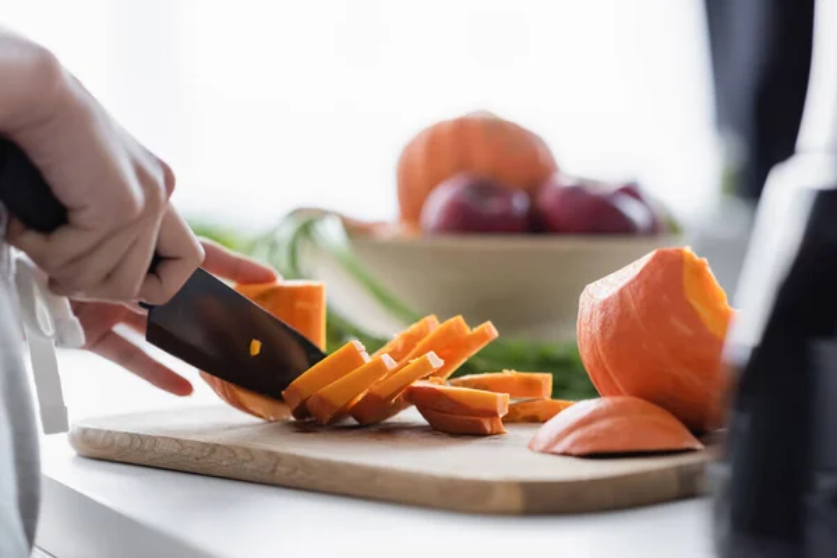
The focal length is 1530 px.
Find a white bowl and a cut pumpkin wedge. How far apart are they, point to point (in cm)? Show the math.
White bowl: at (487, 276), depth: about 117.9 cm
Cut pumpkin wedge: at (456, 399), depth: about 78.8 cm
Gap in the image plane: about 7.2 cm
Depth gap = 117.9 - 78.8 = 39.1 cm
Distance = sqrt(gap in the image plane^2 + depth gap^2) = sqrt(7.2^2 + 39.1^2) = 39.8 cm
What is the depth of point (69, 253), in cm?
69.6
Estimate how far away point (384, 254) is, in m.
1.23
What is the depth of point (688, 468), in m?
0.69
